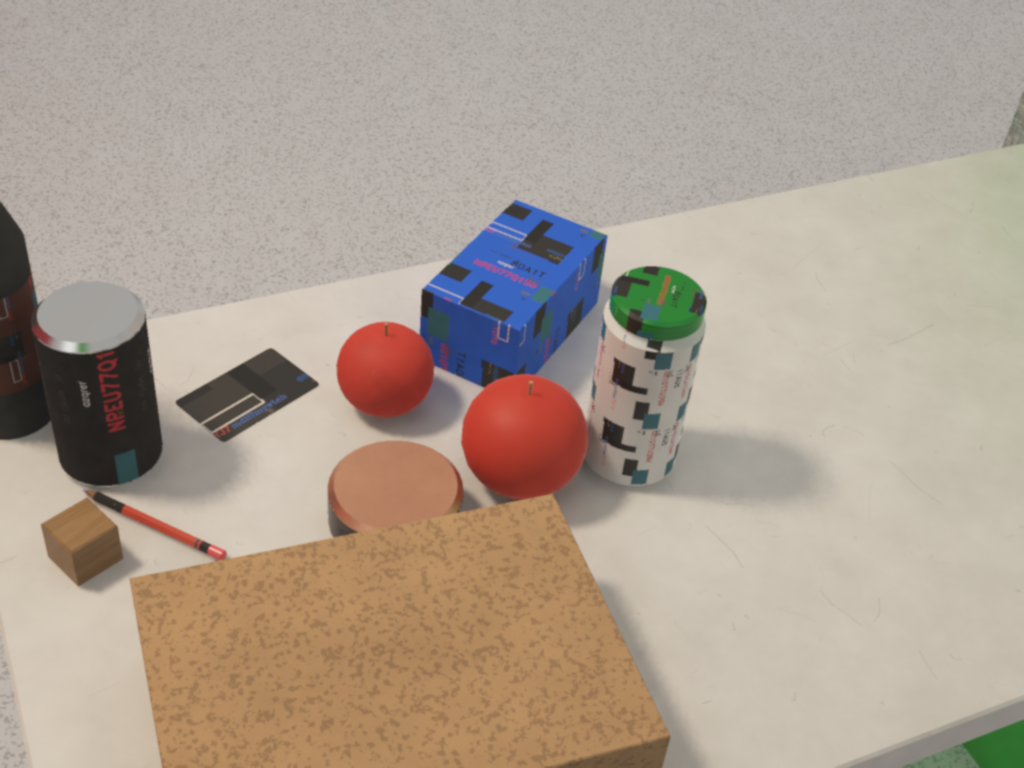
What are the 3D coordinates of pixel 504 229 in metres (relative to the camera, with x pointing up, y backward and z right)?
(0.114, -1.003, -0.006)

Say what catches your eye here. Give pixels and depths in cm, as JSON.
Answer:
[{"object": "jar", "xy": [644, 374], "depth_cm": 83.7}, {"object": "can", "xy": [391, 487], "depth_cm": 84.5}]

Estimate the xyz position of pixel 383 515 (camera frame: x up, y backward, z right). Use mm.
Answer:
(-80, -827, -78)

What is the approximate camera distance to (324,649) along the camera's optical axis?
70.6 centimetres

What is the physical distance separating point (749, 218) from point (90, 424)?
58.7cm

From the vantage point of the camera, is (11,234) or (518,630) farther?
(11,234)

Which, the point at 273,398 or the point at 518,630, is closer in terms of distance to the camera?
the point at 518,630

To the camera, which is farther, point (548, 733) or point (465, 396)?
point (465, 396)

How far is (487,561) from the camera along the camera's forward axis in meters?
0.759

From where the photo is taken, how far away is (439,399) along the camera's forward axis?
3.145ft

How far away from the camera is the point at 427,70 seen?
8.791 feet

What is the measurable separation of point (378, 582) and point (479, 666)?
0.077 m

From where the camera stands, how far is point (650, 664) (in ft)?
2.637

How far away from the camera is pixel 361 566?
0.749 m

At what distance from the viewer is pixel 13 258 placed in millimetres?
818

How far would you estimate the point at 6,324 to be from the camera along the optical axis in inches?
33.00

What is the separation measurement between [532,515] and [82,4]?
2328 mm

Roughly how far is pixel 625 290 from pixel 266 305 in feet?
1.033
